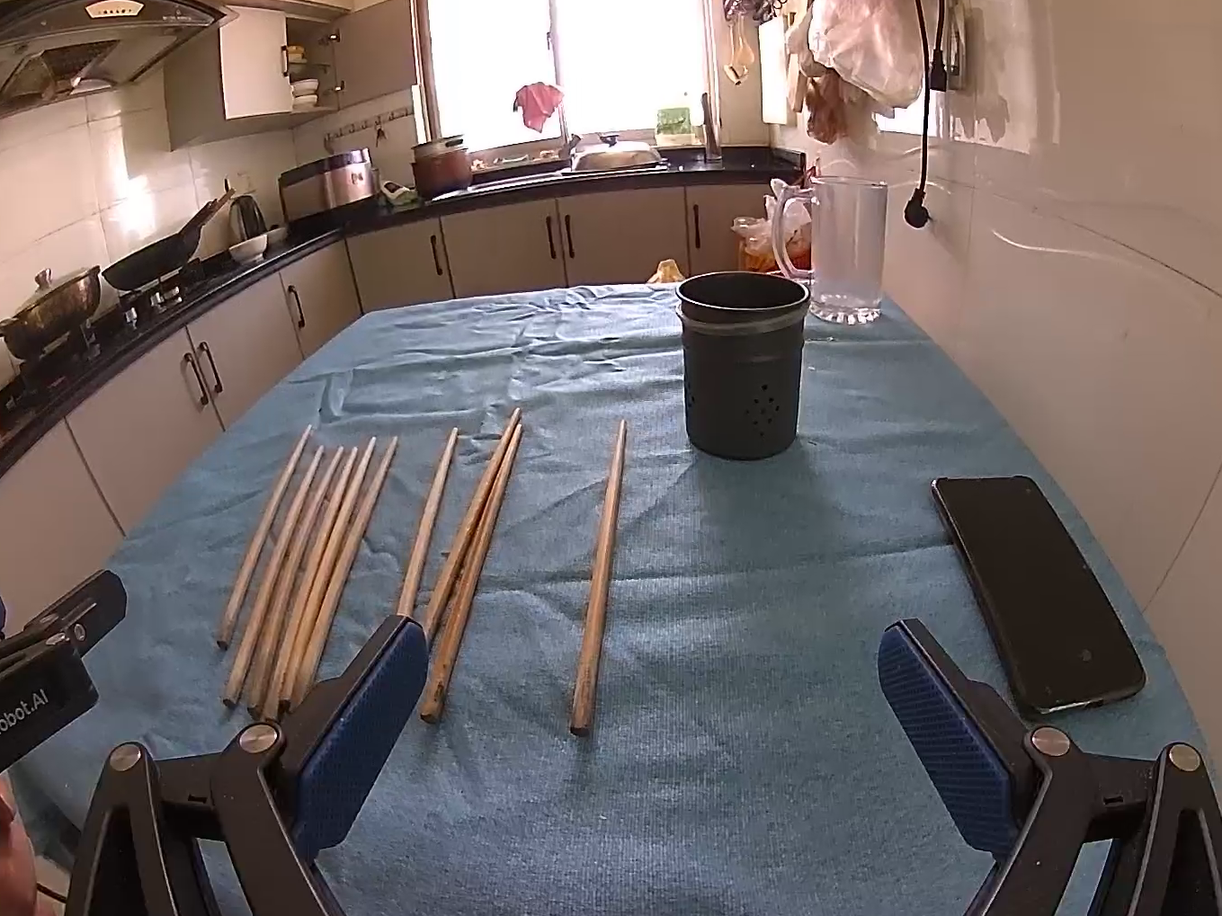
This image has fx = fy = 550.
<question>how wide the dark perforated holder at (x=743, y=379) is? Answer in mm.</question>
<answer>About 72 mm.</answer>
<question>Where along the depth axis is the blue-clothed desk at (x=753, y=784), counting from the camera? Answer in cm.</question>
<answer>Around 17.2 cm.</answer>
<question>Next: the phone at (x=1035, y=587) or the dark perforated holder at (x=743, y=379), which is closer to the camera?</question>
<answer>The phone is closer.</answer>
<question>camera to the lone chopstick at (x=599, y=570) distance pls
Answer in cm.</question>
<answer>The lone chopstick at (x=599, y=570) sits about 26.4 cm away.</answer>
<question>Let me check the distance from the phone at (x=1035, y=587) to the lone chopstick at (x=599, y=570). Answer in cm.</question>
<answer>Roughly 22.0 cm.</answer>
